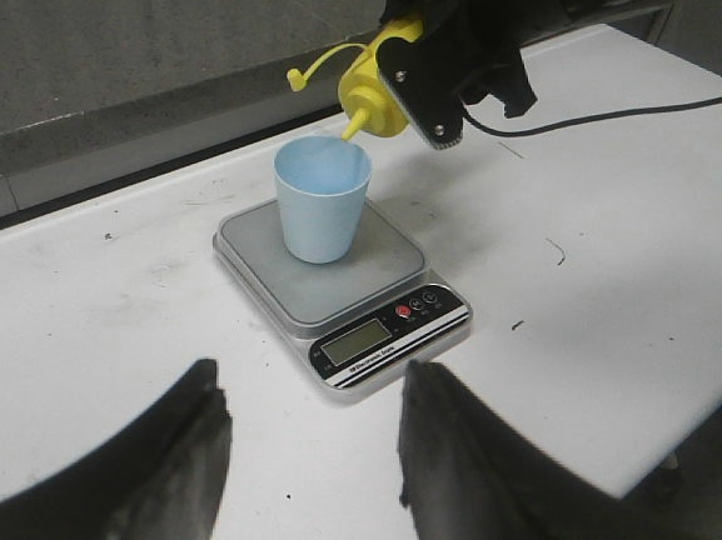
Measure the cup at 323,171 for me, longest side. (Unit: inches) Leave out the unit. 4.0
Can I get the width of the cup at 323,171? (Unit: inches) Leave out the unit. 2.5
